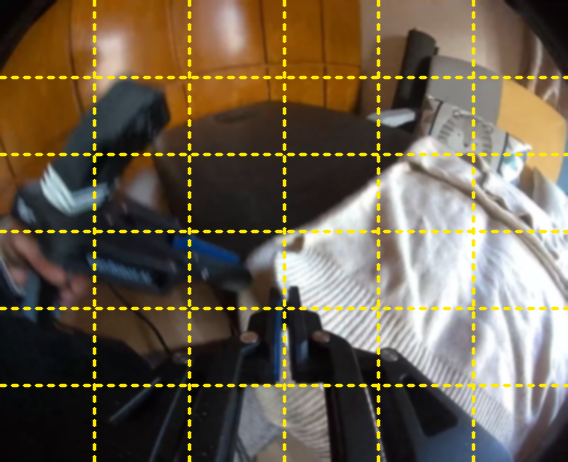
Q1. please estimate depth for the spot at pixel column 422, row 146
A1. It's roughly 32.0 centimeters from the lens.

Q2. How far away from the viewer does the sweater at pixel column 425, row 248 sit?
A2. It's about 17.3 centimeters away.

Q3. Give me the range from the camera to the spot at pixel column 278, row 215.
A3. The camera is 24.1 centimeters from the spot at pixel column 278, row 215.

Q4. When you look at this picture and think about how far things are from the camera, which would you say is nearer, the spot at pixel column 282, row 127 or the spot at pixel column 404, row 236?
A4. the spot at pixel column 404, row 236

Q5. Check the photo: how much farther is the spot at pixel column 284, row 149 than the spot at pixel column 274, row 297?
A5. The spot at pixel column 284, row 149 is farther by 27.3 centimeters.

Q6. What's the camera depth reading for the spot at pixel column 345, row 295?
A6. Around 15.0 centimeters.

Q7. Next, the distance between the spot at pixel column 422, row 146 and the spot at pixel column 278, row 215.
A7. 31.6 centimeters or so.

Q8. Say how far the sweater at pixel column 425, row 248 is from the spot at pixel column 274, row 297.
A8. 15.4 centimeters or so.

